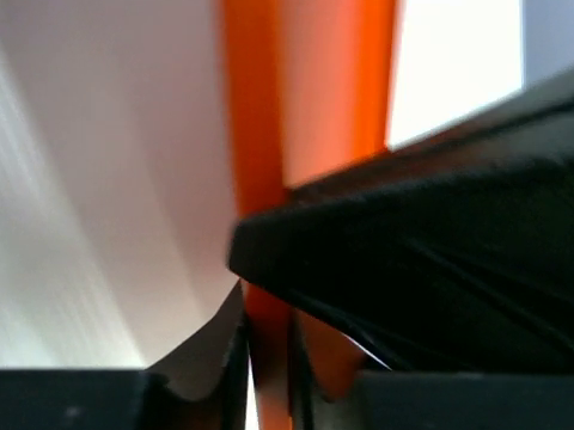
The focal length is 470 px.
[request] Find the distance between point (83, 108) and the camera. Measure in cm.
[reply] ~16.6 cm
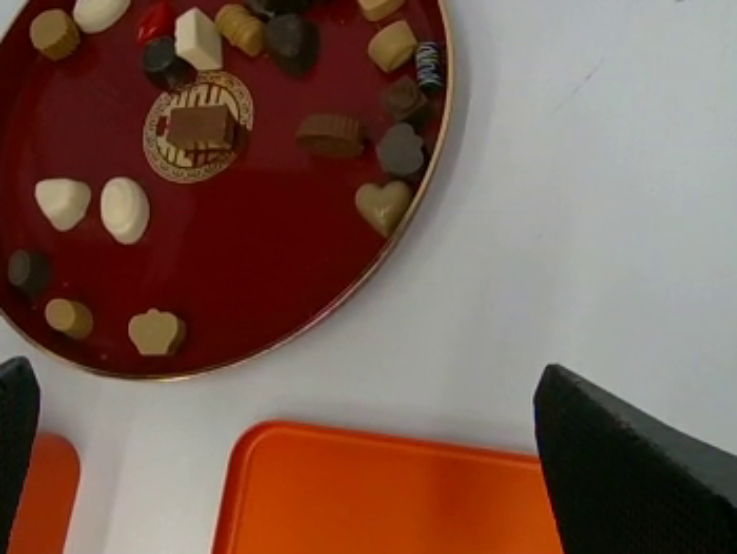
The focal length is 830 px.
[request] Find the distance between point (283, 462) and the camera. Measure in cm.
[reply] ~39.3 cm
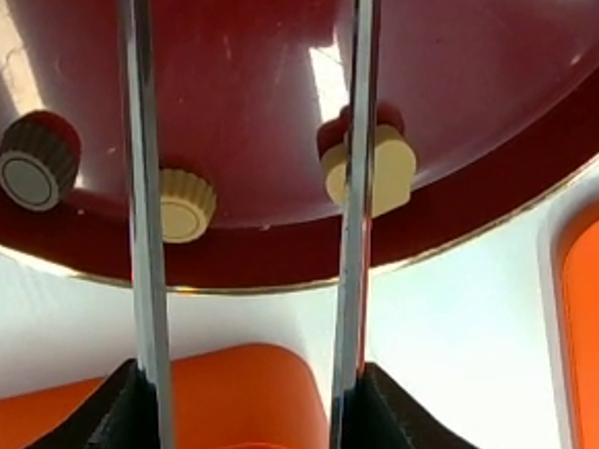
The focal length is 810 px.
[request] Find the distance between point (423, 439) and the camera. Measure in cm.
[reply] ~10.5 cm
